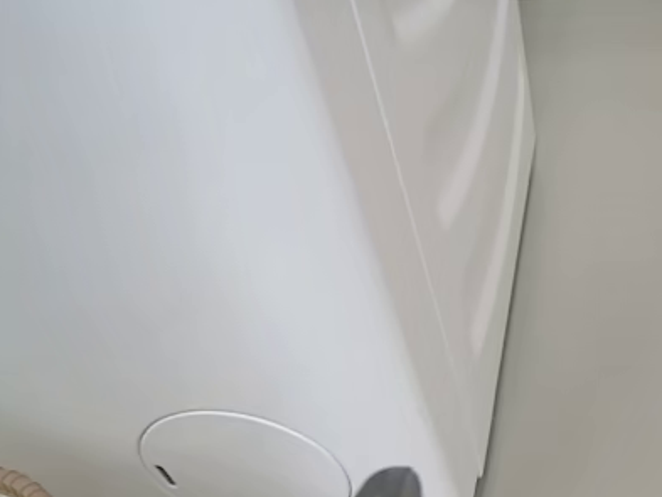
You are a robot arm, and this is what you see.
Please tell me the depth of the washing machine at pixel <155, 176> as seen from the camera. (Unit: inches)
Approximately 12 inches.
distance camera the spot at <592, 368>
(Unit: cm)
About 51 centimetres from the camera.
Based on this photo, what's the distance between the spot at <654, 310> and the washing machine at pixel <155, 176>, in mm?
Estimated: 356 millimetres.
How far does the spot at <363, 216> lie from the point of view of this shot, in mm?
Around 305 millimetres.
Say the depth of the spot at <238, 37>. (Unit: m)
About 0.27 metres from the camera.
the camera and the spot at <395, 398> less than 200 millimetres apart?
No
